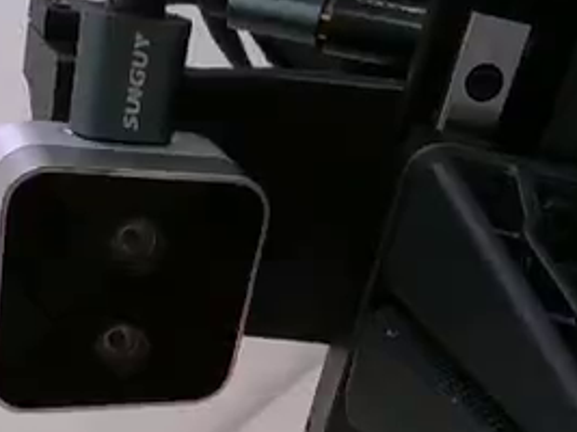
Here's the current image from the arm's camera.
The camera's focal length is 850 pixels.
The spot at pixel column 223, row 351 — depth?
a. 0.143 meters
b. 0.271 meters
a
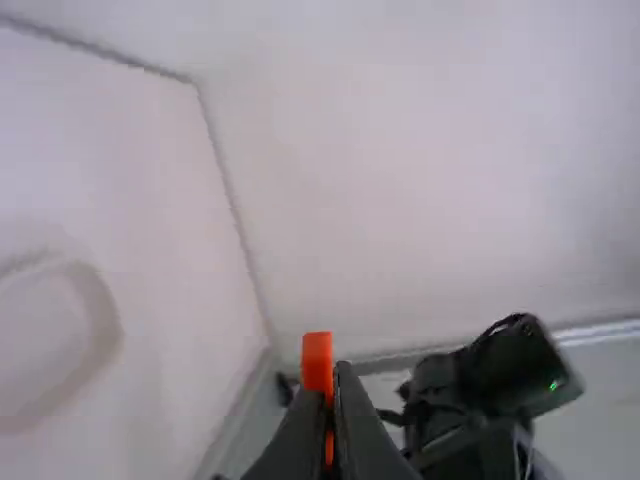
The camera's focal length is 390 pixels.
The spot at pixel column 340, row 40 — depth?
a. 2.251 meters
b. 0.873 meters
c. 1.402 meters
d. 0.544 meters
b
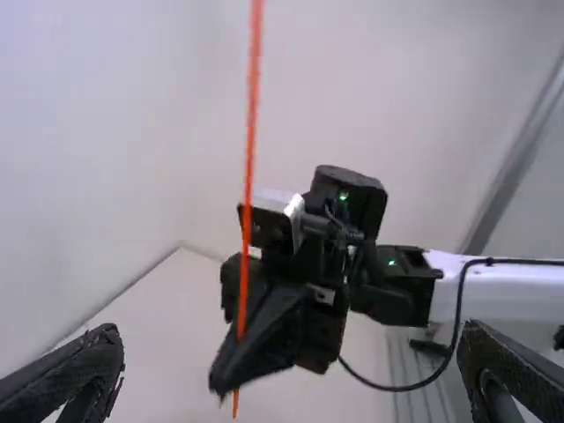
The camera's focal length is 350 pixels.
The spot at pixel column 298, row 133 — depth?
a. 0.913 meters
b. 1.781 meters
a
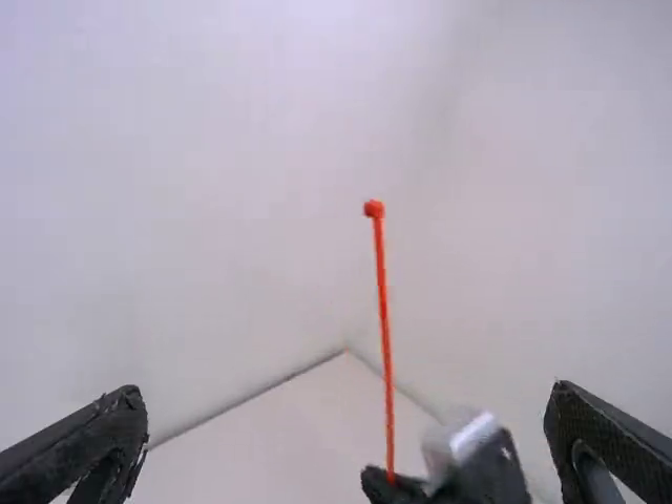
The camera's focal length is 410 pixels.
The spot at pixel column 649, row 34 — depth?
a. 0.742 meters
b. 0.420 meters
a
